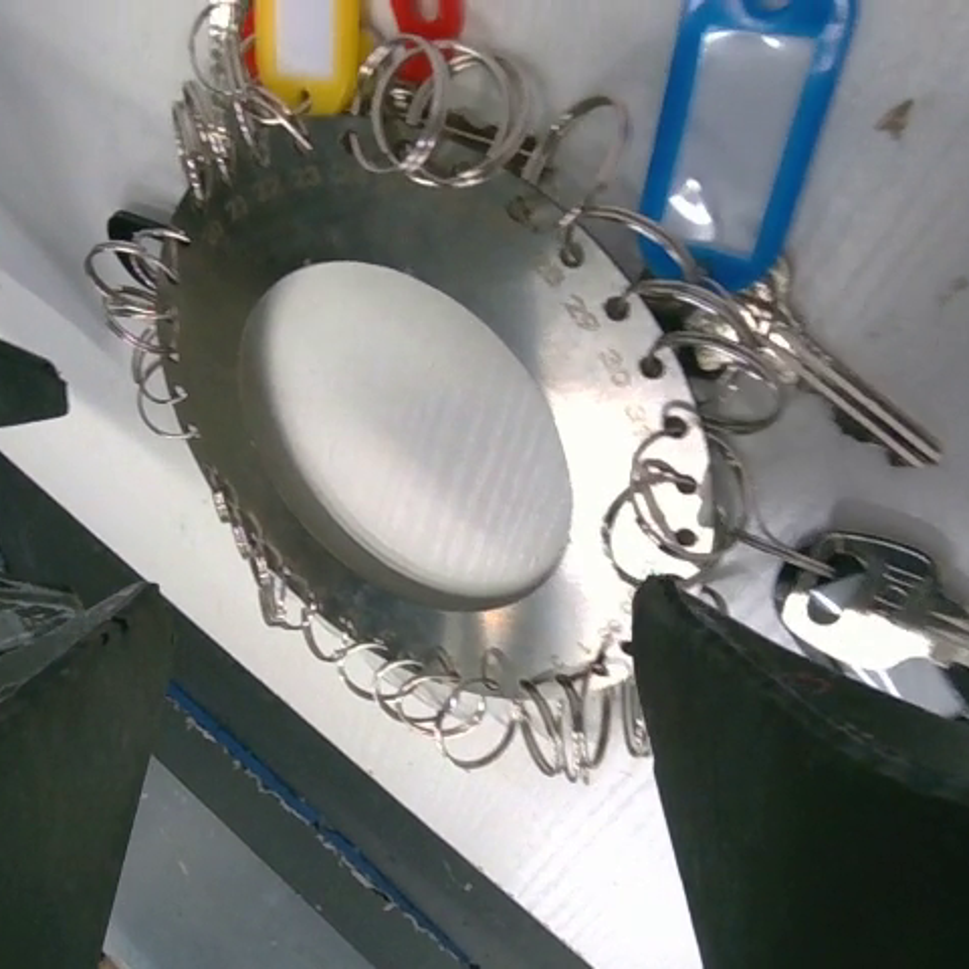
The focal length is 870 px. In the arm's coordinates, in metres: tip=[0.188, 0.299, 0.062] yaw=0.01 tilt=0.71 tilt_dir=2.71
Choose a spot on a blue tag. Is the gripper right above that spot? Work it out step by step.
Blue tag: pixel (760, 51)
Spot straight below the gripper: (535, 480)
Offset right in the image ≈ 0.029 m
Offset up in the image ≈ 0.082 m
Image right, in the arm's axes = (cos(yaw), sin(yaw)) = (cos(0.01), sin(0.01)) = (1.000, 0.010)
Image up, in the arm's axes = (-sin(yaw), cos(yaw)) = (-0.010, 1.000)
Move = offset right × image right + offset up × image up = 0.029 × (1.000, 0.010) + 0.082 × (-0.010, 1.000) = (0.028, 0.082) m
Target = tip + move = (0.188, 0.299) + (0.028, 0.082) = (0.216, 0.381) m
Distance to move = √(0.028² + 0.082²) = 0.087 m
Lined up (within 0.02 m)? 0.087 ≥ 0.02, so no
